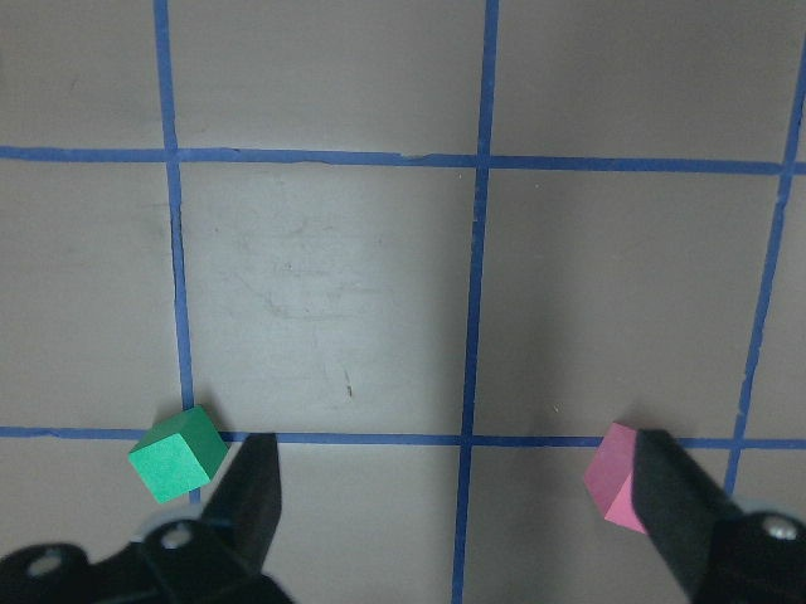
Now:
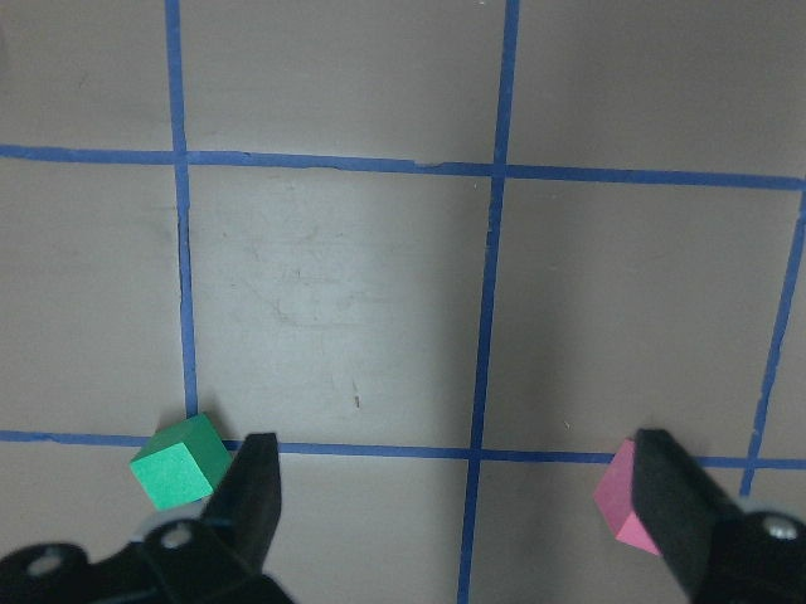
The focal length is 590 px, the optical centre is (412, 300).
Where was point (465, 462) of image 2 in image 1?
[457, 448]
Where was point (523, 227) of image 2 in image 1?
[508, 216]
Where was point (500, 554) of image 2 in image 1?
[494, 538]
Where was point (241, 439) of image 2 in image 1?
[237, 432]
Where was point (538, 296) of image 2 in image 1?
[524, 284]
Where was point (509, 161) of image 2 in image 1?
[493, 152]
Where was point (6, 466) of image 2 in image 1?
[8, 461]
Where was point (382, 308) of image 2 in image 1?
[372, 299]
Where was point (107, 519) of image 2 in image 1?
[108, 511]
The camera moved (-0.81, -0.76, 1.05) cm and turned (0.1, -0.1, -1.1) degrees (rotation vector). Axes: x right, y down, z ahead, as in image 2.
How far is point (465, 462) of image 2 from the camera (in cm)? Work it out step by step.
Same point in image 1: (457, 448)
Lens distortion: small
With the camera's turn undone = (457, 448) rotated by (-0.1, 0.1, 1.1) degrees = (455, 450)
Parallax in y = 450 - 462 = -12 px
Pixels from centre = 450 - 300 = 150 px
Depth = (focal length · move down - pixels from centre · move ahead) / parallax = (590 · (-0.76) - 150 · 1.05) / (-12) = (-448.4 - 157.5) / (-12) = -605.9 / (-12) = 50.5 cm
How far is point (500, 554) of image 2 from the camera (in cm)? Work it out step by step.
Same point in image 1: (494, 538)
Lens distortion: small
With the camera's turn undone = (494, 538) rotated by (-0.1, 0.1, 1.1) degrees = (491, 541)
Parallax in y = 541 - 554 = -13 px
Pixels from centre = 541 - 300 = 241 px
Depth = (focal length · move down - pixels from centre · move ahead) / parallax = (590 · (-0.76) - 241 · 1.05) / (-13) = (-448.4 - 253.05) / (-13) = -701.45 / (-13) = 54.0 cm
